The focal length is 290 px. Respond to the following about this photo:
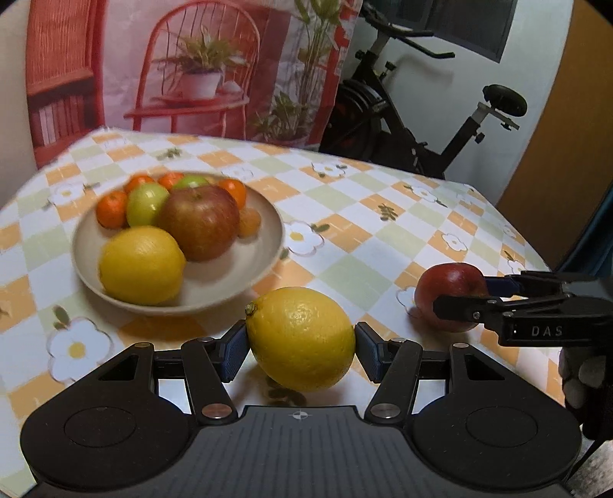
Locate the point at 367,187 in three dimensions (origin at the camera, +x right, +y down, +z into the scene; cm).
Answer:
(10.5, -11.1, 43.2)

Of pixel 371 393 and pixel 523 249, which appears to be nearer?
pixel 371 393

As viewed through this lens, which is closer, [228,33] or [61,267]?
[61,267]

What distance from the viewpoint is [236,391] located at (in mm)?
165

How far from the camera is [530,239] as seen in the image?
28.15 inches

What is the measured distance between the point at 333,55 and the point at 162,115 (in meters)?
0.790

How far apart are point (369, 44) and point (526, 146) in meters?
0.928

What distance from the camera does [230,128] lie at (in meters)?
0.927

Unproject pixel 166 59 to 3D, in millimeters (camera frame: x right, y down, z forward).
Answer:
(-371, -549, 586)

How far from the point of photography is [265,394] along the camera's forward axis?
0.167 m

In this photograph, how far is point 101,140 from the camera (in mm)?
395

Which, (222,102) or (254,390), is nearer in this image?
(254,390)

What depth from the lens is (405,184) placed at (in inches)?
19.14

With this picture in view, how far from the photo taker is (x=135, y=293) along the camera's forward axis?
16.2cm

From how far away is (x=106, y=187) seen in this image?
290 millimetres

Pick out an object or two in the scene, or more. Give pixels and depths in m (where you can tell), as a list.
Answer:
- exercise bike (398, 133)
- red apple (199, 225): 0.196 m
- yellow lemon (300, 337): 0.124 m
- beige fruit bowl (267, 225): 0.274 m

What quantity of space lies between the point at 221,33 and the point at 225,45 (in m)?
0.048

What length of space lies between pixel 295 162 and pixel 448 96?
1.247m
